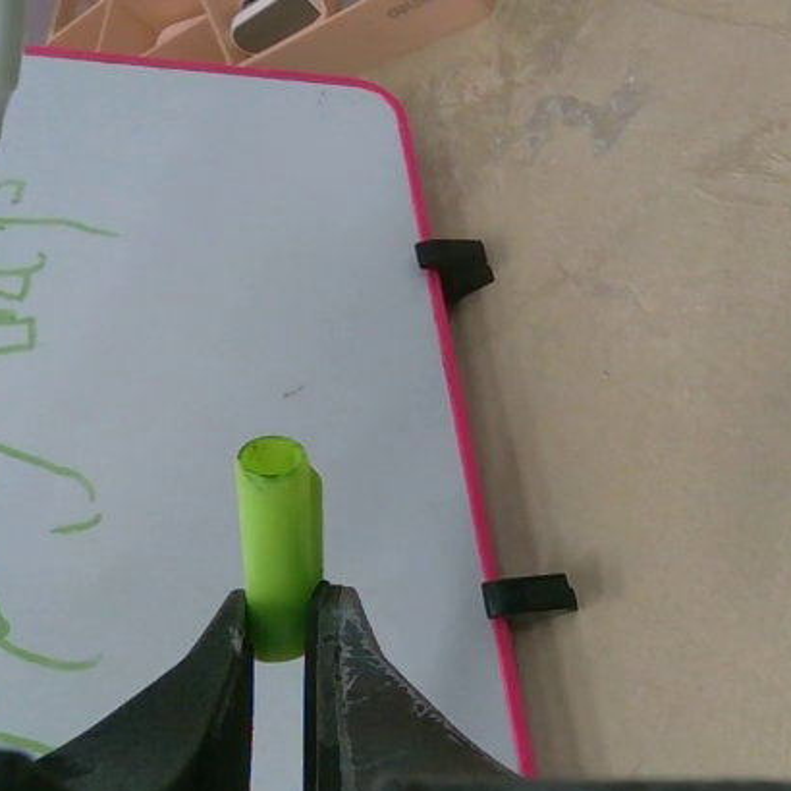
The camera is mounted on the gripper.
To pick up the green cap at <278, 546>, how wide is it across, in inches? 0.5 inches
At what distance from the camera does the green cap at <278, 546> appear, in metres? 0.127 metres
